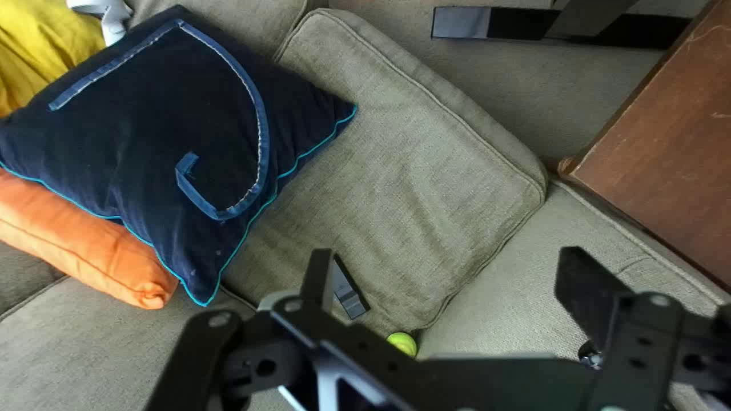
Quick one: depth of the point at x=334, y=187? ~800 millimeters
Give a pixel on any seat, and its distance along the optical axis in millimeters. Answer 'None' if you can't see it. x=412, y=193, 776 millimeters
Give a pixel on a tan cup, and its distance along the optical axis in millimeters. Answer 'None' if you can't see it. None
Let me know the depth of the point at x=296, y=31. ~781 millimeters
